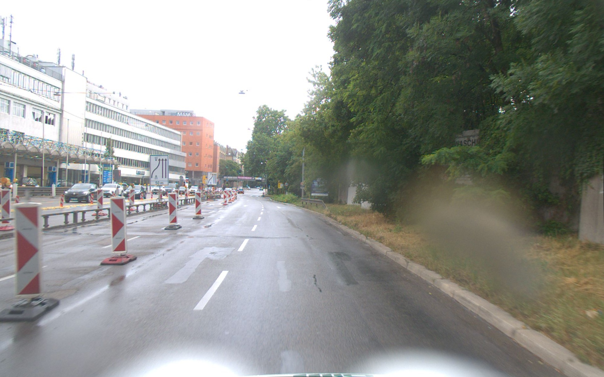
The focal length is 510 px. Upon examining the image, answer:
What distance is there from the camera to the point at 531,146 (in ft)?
41.1

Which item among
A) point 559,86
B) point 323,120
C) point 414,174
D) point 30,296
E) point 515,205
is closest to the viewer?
point 30,296

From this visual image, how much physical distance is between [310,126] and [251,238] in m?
15.0

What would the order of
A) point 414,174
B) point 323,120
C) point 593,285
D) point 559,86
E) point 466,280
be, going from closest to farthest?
point 593,285, point 466,280, point 559,86, point 414,174, point 323,120

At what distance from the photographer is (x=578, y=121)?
10.8 m

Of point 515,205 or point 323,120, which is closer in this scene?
point 515,205

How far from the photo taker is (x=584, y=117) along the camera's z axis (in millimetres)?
10454

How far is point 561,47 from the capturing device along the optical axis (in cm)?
899

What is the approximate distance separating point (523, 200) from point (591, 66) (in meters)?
4.53

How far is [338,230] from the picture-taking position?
19140 mm

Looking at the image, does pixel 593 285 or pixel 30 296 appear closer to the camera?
pixel 30 296

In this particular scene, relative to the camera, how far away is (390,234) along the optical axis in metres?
15.3

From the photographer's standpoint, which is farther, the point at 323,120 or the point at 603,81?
the point at 323,120

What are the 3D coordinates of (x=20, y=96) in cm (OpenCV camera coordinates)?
(-3986, -1174, 7066)

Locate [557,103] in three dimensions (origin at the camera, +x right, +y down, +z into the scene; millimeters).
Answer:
(4407, -1380, 8939)

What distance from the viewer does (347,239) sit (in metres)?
15.6

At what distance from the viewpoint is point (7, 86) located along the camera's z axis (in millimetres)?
67749

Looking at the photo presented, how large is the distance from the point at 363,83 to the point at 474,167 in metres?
7.15

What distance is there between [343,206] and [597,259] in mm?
26287

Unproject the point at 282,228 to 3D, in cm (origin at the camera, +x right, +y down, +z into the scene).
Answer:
(-94, 157, 1959)

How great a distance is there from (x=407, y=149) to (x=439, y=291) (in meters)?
10.3

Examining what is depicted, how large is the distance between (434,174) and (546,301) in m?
11.3

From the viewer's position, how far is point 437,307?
6727 mm
